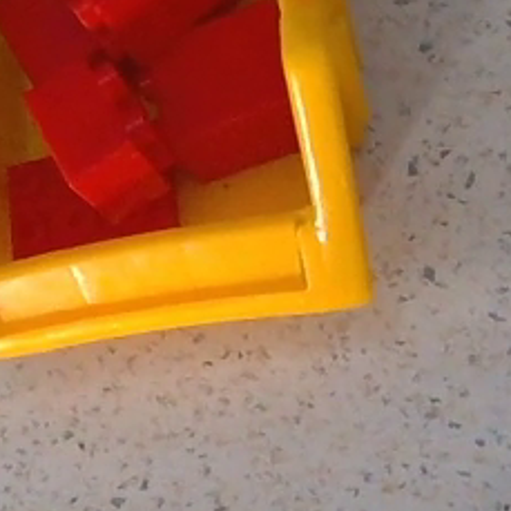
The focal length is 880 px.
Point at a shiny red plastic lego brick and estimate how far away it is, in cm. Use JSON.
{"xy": [217, 88], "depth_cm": 23.5}
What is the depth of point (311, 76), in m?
0.182
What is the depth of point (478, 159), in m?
0.239
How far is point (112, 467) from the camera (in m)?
0.264
